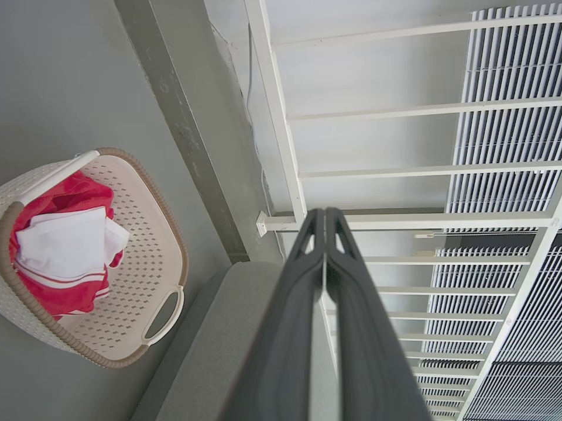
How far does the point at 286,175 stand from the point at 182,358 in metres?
0.56

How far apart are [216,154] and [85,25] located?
0.38 metres

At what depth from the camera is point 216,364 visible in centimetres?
58.3

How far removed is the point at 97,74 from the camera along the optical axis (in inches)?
21.67

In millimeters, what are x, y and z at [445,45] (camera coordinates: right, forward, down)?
(500, 795, -507)

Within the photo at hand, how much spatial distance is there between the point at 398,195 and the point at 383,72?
0.48m

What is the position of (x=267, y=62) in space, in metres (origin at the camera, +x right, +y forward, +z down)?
(-0.034, 0.718, -0.379)

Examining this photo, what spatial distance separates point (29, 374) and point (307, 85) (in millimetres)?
981

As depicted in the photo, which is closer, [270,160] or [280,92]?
[280,92]

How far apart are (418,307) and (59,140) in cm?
144.6

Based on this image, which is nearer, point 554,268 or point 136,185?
point 136,185

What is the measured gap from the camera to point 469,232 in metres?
0.99

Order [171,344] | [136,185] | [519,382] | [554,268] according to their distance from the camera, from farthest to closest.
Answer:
[519,382]
[554,268]
[171,344]
[136,185]

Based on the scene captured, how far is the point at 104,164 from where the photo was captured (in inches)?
17.63

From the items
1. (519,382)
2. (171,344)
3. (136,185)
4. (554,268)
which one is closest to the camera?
(136,185)

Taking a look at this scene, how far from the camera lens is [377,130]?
1.01 metres

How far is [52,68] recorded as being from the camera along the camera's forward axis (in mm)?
472

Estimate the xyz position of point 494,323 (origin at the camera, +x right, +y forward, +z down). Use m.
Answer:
(0.974, 1.197, 0.520)

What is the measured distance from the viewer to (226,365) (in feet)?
1.89

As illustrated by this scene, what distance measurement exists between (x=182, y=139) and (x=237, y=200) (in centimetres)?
25.8

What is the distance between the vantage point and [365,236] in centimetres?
126.6

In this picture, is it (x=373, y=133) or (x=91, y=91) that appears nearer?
(x=91, y=91)

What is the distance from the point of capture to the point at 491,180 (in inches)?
32.44
